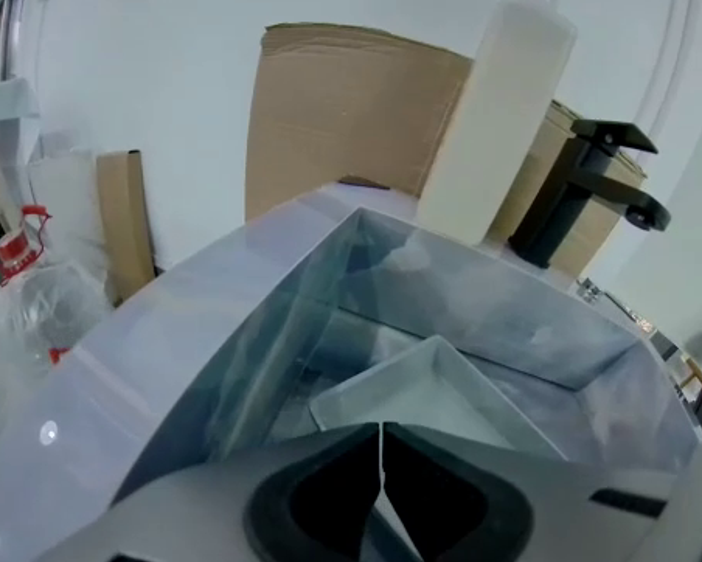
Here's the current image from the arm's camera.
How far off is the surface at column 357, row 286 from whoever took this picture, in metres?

0.270 metres

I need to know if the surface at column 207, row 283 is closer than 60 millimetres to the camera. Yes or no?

no

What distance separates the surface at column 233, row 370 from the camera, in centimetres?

8.6 centimetres

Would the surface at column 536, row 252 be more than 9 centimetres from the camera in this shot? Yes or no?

yes

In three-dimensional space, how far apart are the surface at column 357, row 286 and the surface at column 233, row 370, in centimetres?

19.5 centimetres

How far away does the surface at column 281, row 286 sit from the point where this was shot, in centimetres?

11.2 centimetres

